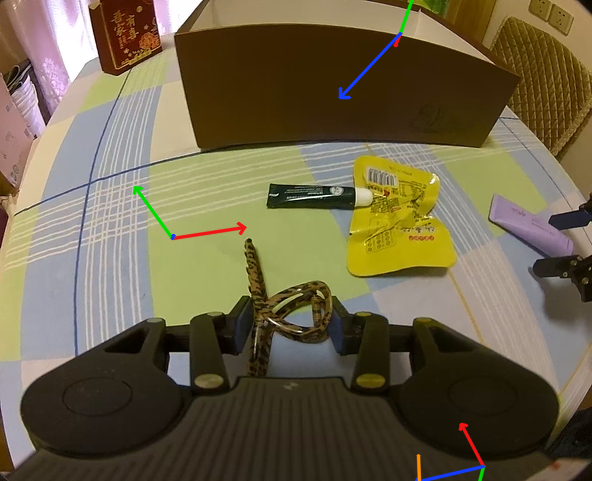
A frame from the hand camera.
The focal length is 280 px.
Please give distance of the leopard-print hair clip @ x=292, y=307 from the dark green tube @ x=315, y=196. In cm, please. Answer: 9.2 cm
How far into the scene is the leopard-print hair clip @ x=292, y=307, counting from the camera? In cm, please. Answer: 15.7 cm
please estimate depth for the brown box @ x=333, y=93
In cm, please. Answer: 21.2 cm
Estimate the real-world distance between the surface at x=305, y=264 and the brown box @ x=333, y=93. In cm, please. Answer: 14.6 cm
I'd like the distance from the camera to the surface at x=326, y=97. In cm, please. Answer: 21.5 cm
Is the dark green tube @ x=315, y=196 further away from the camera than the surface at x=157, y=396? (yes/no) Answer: Yes
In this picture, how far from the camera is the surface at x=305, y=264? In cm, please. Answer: 19.2 cm
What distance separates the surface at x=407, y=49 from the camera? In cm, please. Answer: 17.3 cm
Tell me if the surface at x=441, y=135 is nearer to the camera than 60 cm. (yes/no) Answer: Yes
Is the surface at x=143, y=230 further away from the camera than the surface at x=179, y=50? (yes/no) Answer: Yes
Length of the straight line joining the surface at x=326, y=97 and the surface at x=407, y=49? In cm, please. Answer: 8.4 cm
